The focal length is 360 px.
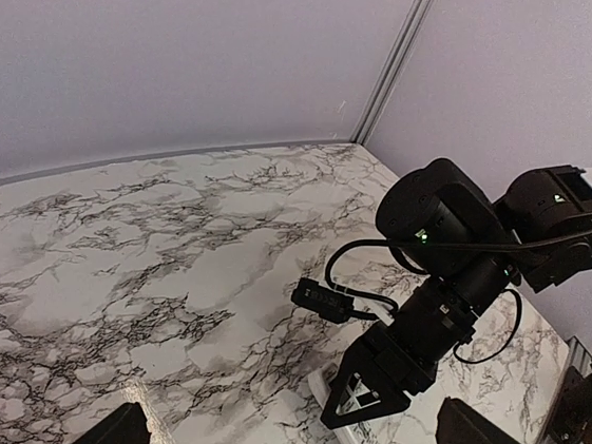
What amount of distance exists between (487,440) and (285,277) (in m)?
0.40

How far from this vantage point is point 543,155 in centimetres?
59.8

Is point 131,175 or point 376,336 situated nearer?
point 376,336

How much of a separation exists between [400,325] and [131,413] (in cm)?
22.6

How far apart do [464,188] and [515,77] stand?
23.58 inches

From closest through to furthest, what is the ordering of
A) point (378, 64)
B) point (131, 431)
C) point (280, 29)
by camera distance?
point (131, 431), point (280, 29), point (378, 64)

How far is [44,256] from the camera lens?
0.35 meters

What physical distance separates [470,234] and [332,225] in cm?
35.7

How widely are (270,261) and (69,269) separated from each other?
0.26 meters

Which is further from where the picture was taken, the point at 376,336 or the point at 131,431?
the point at 376,336

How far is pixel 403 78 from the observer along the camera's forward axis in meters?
0.82

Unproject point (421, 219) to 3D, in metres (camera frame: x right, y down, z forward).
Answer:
(0.080, -0.002, 0.217)

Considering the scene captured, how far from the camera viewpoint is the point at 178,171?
1.825ft

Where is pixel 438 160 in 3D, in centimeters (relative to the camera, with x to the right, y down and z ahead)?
(10.1, -4.4, 23.8)

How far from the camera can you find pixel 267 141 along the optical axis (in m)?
0.76

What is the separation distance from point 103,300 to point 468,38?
2.759 feet

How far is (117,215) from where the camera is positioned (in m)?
0.44

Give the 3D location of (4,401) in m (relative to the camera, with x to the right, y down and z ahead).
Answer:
(-0.261, 0.156, 0.215)

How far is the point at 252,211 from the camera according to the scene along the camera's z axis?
0.54 meters

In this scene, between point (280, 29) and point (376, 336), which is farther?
point (280, 29)

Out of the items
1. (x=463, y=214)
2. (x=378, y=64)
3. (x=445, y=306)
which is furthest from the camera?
(x=378, y=64)

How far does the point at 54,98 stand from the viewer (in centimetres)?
41.4

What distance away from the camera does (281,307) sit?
417mm
